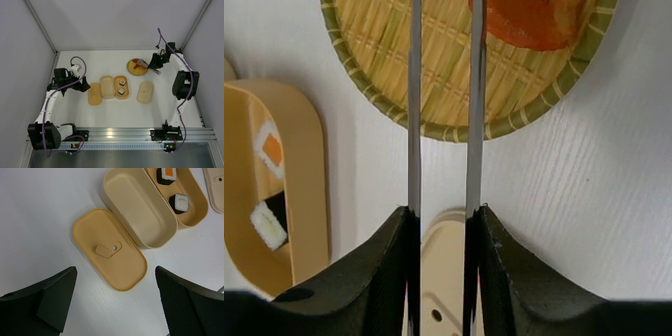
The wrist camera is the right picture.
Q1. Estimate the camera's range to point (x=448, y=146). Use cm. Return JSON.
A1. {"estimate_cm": 26}

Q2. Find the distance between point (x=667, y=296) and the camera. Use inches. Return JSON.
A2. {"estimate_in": 8}

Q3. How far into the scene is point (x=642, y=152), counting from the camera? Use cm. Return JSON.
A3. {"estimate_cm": 20}

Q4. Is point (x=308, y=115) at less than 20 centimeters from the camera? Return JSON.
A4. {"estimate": false}

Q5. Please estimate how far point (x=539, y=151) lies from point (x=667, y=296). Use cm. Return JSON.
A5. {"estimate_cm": 10}

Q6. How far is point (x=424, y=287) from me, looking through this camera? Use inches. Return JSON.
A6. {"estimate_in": 12}

